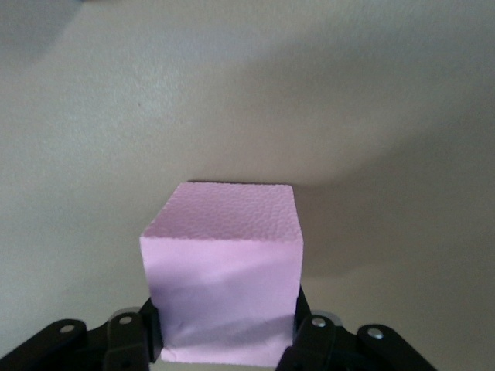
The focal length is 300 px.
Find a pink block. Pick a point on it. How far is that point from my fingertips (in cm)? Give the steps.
Where the fingertips would meet: pixel (231, 302), depth ≈ 16.4 cm
Pink block: pixel (222, 246), depth ≈ 11.0 cm
Forward = object depth - fingertip depth = 11.0 - 16.4 = -5.4 cm
Right of the fingertips ≈ 0.0 cm
Down from the fingertips ≈ -4.1 cm
Total distance = √(forward² + right² + down²) = √((-5.4)² + 0.0² + (-4.1)²) = 6.8 cm
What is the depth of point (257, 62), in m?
0.146
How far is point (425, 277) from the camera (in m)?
0.179
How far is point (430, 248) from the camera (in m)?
0.173
